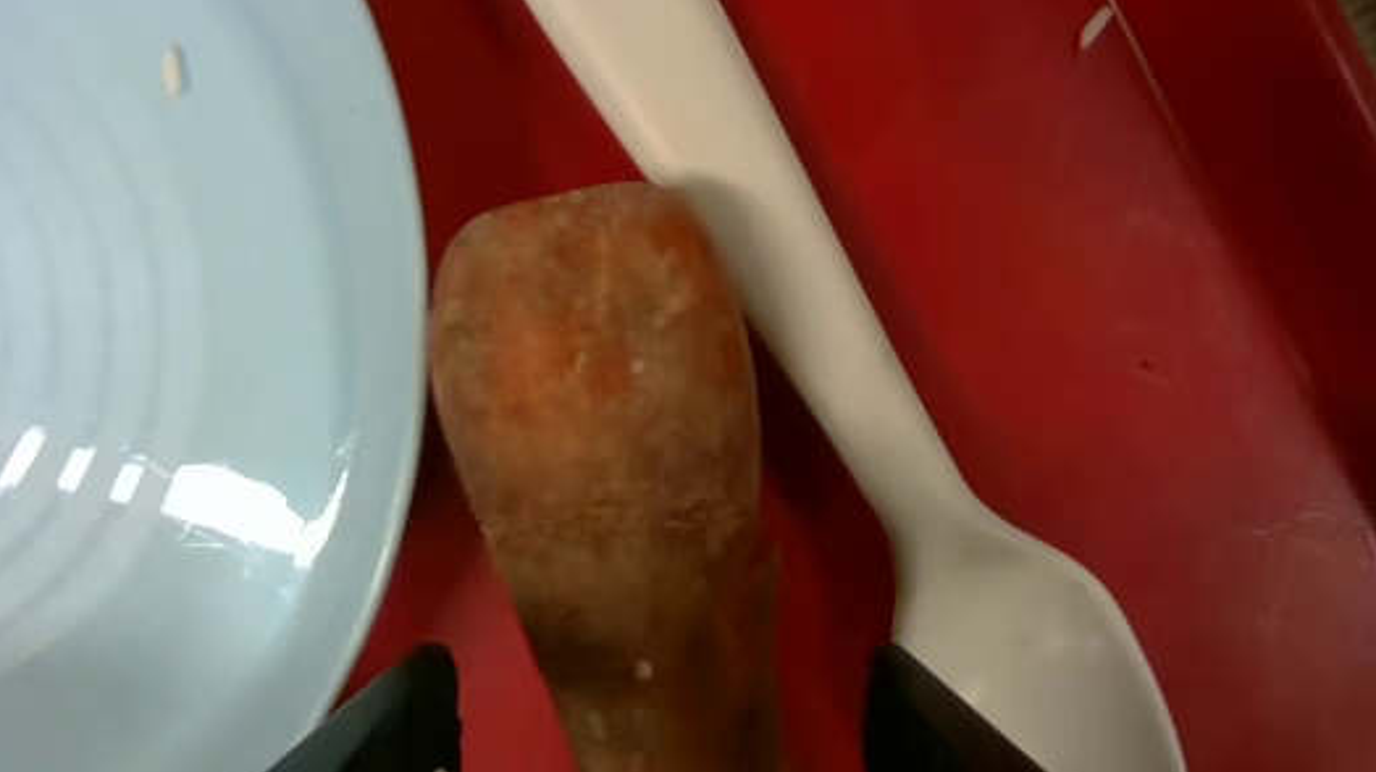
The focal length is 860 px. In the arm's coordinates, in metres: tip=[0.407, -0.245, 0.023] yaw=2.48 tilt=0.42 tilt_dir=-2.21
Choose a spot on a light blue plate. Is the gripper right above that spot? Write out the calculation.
Light blue plate: at (124, 242)
Spot straight below the gripper: (657, 687)
Gap right in the image ~ -0.073 m
Gap up in the image ~ 0.052 m
Image right, in the arm's axes = (cos(yaw), sin(yaw)) = (cos(2.48), sin(2.48)) = (-0.789, 0.614)
Image up, in the arm's axes = (-sin(yaw), cos(yaw)) = (-0.614, -0.789)
Move = gap right * image right + gap up * image up = -0.073 * (-0.789, 0.614) + 0.052 * (-0.614, -0.789) = (0.026, -0.086) m
New position = tip + move = (0.407, -0.245) + (0.026, -0.086) = (0.433, -0.331) m
Length of the move = sqrt(0.026**2 + (-0.086)**2) = 0.090 m
Lined up (within 0.02 m)? 0.090 >= 0.02, so no
